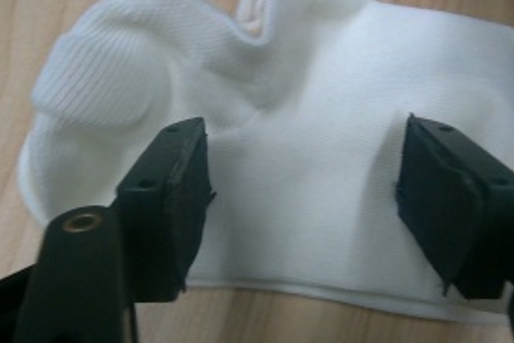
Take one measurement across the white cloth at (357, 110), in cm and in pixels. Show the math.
Physical span ≈ 8.6 cm
Endpoints: (332, 298), (373, 0)
Span in the image = √((373 − 332)² + (298 − 0)²) = 301 px
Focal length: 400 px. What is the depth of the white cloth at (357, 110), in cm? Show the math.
Distance from the camera = focal length × physical span ÷ span in the image = 400 × 8.6 ÷ 301 = 11.4 cm
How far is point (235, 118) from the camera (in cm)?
10.7
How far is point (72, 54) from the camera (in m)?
0.102
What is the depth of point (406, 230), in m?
0.098
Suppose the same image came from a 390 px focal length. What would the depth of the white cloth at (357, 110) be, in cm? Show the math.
Distance from the camera = focal length × physical span ÷ span in the image = 390 × 8.6 ÷ 301 = 11.1 cm
